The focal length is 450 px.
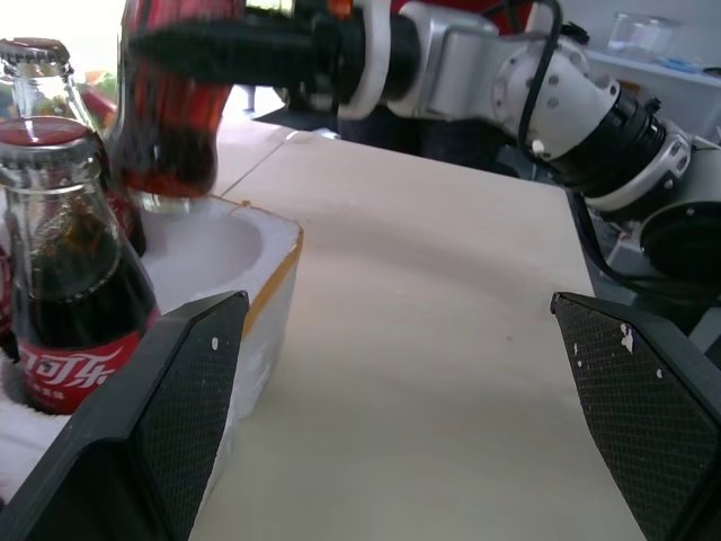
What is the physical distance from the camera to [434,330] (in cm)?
35.1

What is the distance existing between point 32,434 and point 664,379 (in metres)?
0.179

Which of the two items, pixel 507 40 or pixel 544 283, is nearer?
pixel 507 40

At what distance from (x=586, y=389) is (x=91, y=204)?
156 mm

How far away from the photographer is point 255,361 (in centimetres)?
24.1

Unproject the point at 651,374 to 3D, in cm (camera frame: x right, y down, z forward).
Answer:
(4.6, 1.6, 6.9)

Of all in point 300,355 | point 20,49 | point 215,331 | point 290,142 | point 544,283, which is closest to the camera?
point 215,331

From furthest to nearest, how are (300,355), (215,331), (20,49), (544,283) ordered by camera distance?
1. (544,283)
2. (300,355)
3. (20,49)
4. (215,331)

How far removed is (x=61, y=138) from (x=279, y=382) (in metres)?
0.195

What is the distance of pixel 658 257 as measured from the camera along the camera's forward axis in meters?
0.279

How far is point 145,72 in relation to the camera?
18.5 centimetres

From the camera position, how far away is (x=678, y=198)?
262 mm

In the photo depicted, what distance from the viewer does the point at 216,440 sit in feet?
0.266

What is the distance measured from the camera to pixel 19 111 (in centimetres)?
20.9

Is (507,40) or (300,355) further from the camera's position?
(300,355)

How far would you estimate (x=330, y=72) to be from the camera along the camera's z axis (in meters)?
0.219

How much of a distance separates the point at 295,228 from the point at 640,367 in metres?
0.203

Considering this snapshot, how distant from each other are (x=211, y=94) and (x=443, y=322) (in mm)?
242

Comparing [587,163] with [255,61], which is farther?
[587,163]

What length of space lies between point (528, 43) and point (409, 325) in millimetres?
207

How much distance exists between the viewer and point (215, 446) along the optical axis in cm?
8.0

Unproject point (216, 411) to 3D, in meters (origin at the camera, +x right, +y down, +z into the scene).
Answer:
(-0.027, 0.026, 0.082)

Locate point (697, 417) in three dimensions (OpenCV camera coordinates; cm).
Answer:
(4.6, 2.0, 6.0)
